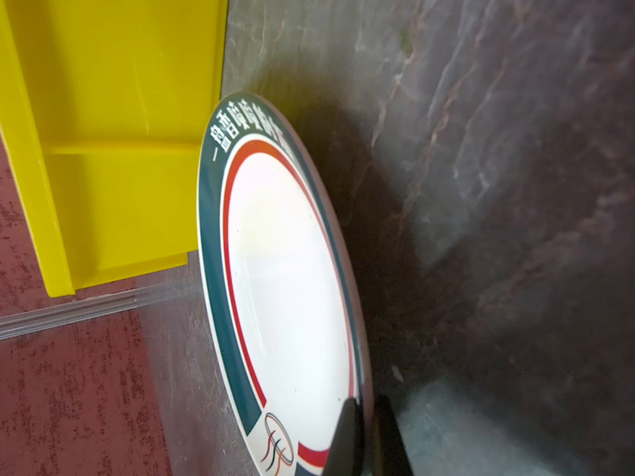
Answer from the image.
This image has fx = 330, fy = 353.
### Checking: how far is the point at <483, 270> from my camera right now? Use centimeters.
7.7 cm.

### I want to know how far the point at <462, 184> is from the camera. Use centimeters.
7.9 cm.

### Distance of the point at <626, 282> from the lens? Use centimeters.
5.3 cm.

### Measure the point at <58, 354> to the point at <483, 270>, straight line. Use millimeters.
1016 mm.

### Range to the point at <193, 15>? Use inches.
7.0 in.

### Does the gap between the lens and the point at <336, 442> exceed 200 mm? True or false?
False.

